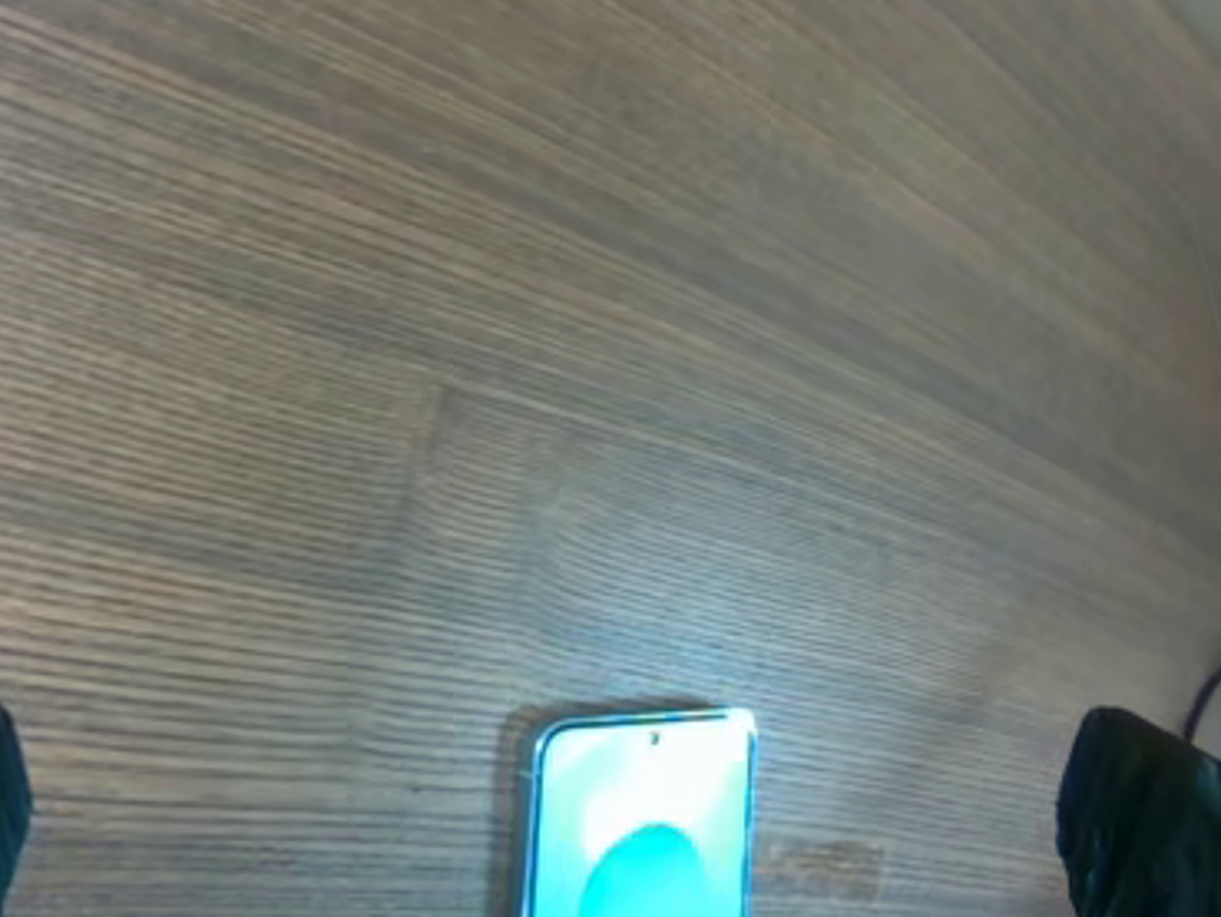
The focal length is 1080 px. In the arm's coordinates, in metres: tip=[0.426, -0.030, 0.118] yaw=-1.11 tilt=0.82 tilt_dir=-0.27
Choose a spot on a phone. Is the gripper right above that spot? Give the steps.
Phone: pixel (636, 855)
Where the gripper would land: (140, 621)
Error right in the picture ≈ 0.118 m
Error up in the picture ≈ -0.062 m
Picture right, in the arm's axes = (cos(yaw), sin(yaw)) = (cos(-1.11), sin(-1.11)) = (0.445, -0.896)
Picture up, in the arm's axes = (-sin(yaw), cos(yaw)) = (0.896, 0.445)
Move = error right × picture right + error up × picture up = 0.118 × (0.445, -0.896) + (-0.062) × (0.896, 0.445) = (-0.003, -0.133) m
Goal = tip + move = (0.426, -0.030) + (-0.003, -0.133) = (0.423, -0.163) m
Distance to move = √((-0.003)² + (-0.133)²) = 0.133 m
Lined up (within 0.02 m)? 0.133 ≥ 0.02, so no
